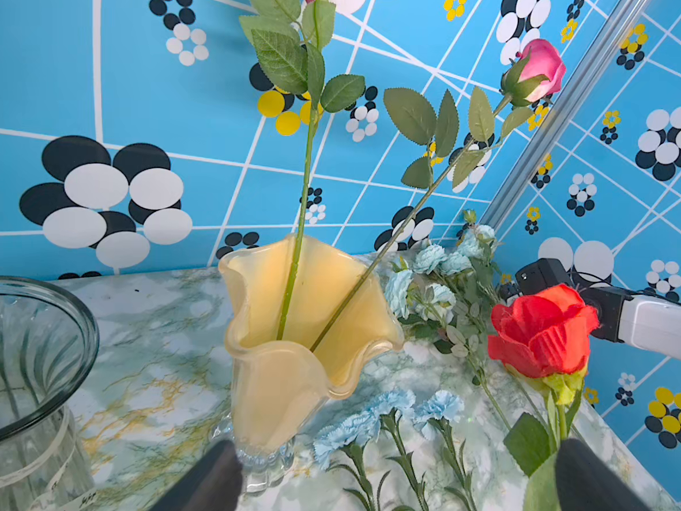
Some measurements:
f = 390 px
- Lateral offset, tool tip to the red rose at [543, 327]? Give it in inches.
- 3.8 inches right to line up with the red rose at [543, 327].
- Lateral offset, tool tip to the green stem at [312, 126]? Give it in inches.
- 2.8 inches left to line up with the green stem at [312, 126].
- What vertical jog, in the tool frame, puts the fingertips in line with the green stem at [312, 126]? Give it in inches.
- Looks like 0.6 inches up.
- how far in front of the tool tip is the red rose at [543, 327], along the approach
Give it in inches.
- Around 5.3 inches to go.
- How far ahead of the fingertips, along the gripper's axis, is the green stem at [312, 126]? Give it in inches.
- I'd say 11.8 inches.
